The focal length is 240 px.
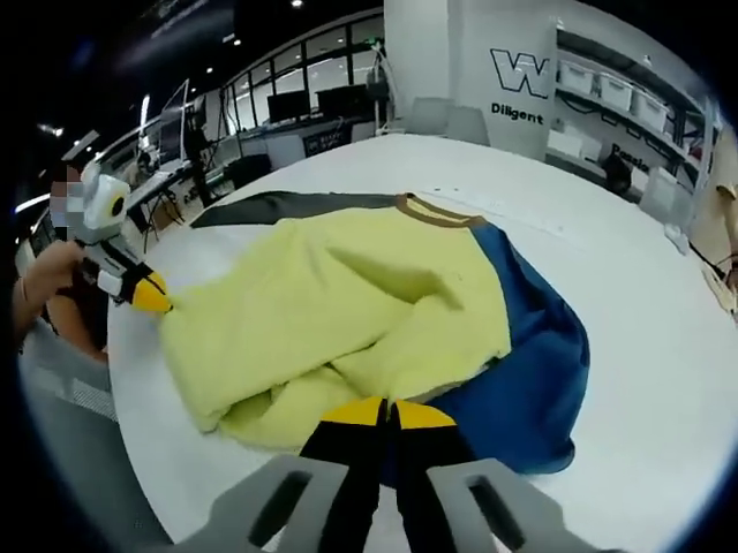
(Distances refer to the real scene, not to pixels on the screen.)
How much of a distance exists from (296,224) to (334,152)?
50.9cm

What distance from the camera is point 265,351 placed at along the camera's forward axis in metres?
0.163

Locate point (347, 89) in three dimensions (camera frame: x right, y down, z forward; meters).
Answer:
(-0.465, -2.614, 2.362)

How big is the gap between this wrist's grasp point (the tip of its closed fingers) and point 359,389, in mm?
29

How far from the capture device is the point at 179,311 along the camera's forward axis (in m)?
0.187

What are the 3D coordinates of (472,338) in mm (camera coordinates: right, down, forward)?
(63, 35, 162)

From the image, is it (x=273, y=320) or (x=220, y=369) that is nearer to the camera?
(x=220, y=369)

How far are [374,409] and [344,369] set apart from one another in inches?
2.47

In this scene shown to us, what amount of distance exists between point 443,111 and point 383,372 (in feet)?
6.959

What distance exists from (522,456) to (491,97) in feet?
8.749

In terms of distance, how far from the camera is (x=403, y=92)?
1.759m

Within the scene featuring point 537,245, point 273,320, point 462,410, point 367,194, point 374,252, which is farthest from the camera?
point 367,194

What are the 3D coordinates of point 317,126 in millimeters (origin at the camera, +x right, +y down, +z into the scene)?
(-569, -1415, 1714)

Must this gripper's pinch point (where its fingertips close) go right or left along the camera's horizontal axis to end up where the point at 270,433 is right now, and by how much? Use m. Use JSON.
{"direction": "left", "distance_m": 0.085}

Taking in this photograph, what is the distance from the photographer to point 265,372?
5.79 inches

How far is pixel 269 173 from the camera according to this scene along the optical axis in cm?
203.5

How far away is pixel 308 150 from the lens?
1.776 metres

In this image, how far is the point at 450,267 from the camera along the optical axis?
9.69 inches

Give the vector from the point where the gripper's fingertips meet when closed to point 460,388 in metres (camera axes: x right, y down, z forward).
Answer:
(0.042, 0.014, 0.024)

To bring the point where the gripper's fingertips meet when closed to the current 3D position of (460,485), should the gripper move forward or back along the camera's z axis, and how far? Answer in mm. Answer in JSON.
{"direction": "back", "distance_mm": 83}

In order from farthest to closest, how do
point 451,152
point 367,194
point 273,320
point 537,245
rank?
point 451,152 > point 367,194 > point 537,245 > point 273,320

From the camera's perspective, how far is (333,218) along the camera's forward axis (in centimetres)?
33.6

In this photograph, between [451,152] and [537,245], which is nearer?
[537,245]

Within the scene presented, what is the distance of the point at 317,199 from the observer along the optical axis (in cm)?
39.1

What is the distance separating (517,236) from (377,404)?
301mm

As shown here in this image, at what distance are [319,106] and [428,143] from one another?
3.137 meters
